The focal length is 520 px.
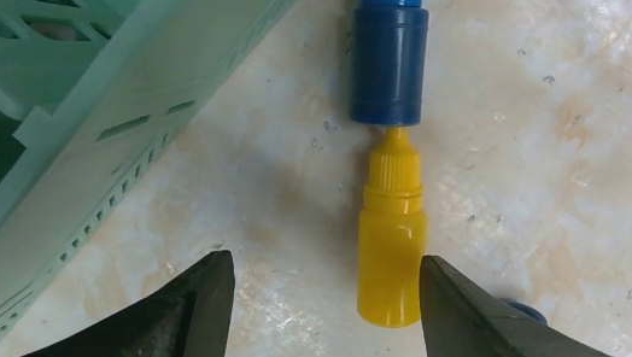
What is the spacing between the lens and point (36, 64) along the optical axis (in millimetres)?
87

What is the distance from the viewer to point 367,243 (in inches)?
6.13

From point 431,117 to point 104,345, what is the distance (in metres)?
0.114

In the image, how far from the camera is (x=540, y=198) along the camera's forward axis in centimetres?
16.4

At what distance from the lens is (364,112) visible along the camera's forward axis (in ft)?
0.476

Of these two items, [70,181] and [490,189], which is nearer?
[70,181]

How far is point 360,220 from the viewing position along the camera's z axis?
0.157 meters

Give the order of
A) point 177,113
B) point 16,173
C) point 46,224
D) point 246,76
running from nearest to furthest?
point 16,173 < point 46,224 < point 177,113 < point 246,76

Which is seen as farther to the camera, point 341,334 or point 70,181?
point 341,334

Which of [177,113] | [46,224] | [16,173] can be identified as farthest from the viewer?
[177,113]

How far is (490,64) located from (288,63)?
60 millimetres

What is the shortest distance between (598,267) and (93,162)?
0.511ft

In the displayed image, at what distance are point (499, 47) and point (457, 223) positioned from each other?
2.18 inches

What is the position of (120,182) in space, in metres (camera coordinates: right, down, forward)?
(-0.053, 0.001, 0.142)

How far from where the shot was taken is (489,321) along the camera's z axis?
0.302 ft

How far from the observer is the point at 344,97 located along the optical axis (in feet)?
0.525

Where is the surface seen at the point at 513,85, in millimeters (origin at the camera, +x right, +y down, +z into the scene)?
(59, -28, 157)

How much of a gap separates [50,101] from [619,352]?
189mm

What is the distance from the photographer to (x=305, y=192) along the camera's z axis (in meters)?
0.168

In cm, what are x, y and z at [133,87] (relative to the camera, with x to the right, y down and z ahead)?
(-2.9, -1.4, 8.4)

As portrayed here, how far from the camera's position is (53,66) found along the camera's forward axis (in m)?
0.091

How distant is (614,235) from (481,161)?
0.051 metres

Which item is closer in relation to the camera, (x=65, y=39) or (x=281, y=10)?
(x=65, y=39)
